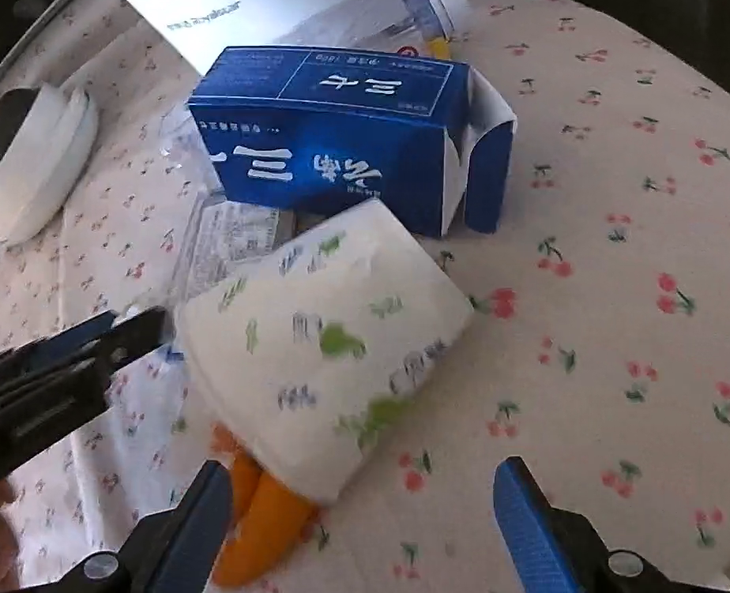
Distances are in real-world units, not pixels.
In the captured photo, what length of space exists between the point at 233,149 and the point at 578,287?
0.147 m

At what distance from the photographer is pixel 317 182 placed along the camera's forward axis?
19.3 centimetres

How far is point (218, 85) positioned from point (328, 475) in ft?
0.530

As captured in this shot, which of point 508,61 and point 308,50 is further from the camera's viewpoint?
point 508,61

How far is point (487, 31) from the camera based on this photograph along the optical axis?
9.64 inches

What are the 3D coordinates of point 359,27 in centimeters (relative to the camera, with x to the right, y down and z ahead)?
(-0.3, -13.3, 21.4)

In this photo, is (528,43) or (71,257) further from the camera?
(71,257)

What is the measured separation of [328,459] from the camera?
14.5cm

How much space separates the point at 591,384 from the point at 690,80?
0.162 metres

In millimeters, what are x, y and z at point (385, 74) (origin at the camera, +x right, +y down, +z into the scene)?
(8, -83, 168)

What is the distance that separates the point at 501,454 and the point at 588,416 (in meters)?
0.031

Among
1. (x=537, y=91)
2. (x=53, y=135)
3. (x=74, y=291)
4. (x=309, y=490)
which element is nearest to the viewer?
(x=309, y=490)

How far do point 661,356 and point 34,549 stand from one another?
36.9 centimetres

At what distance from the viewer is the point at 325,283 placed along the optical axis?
0.472 ft

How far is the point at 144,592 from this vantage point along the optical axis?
0.063 metres

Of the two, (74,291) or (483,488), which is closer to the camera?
(483,488)

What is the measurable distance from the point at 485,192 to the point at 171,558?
5.91 inches

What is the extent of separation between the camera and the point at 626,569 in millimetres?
65

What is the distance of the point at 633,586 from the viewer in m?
0.061

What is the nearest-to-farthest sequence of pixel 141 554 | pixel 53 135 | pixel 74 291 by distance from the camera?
pixel 141 554
pixel 74 291
pixel 53 135

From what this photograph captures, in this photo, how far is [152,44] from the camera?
0.443 meters

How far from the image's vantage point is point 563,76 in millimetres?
210

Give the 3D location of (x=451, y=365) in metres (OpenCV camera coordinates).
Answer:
(0.031, 0.024, 0.171)
